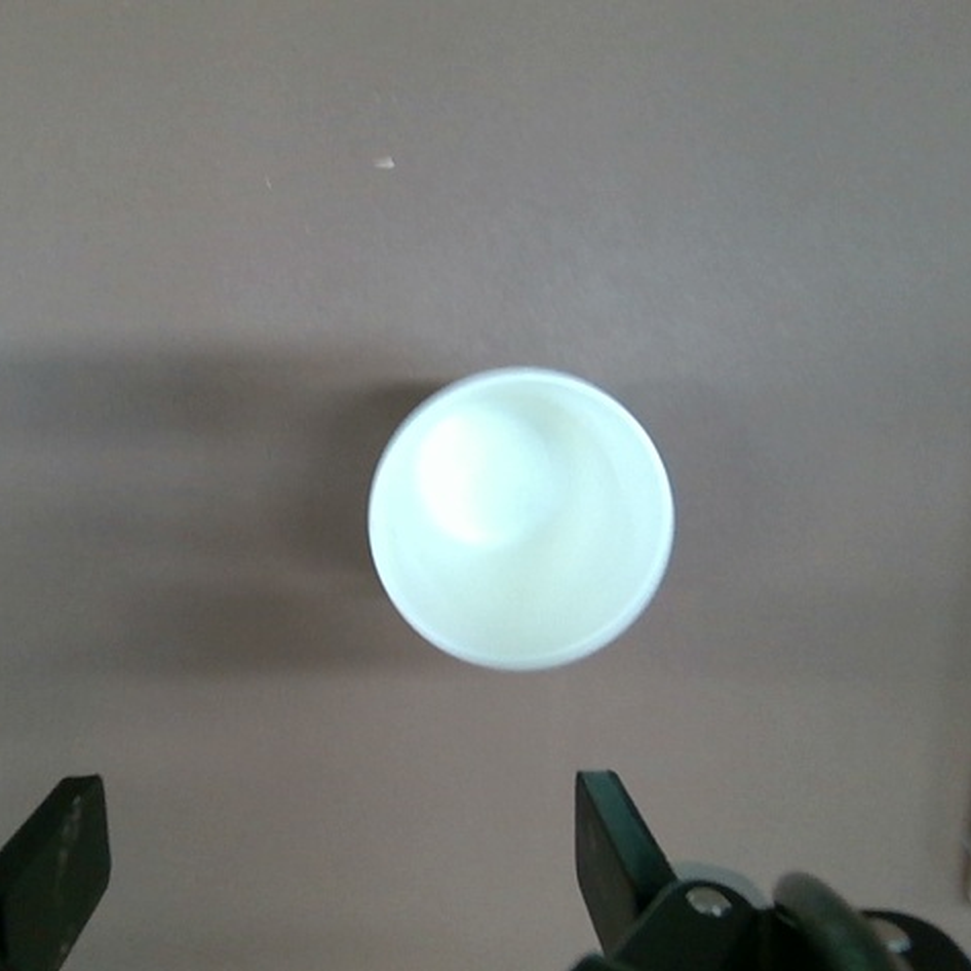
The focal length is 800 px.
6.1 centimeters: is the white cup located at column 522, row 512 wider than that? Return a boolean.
True

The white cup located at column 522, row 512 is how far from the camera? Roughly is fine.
27 centimeters

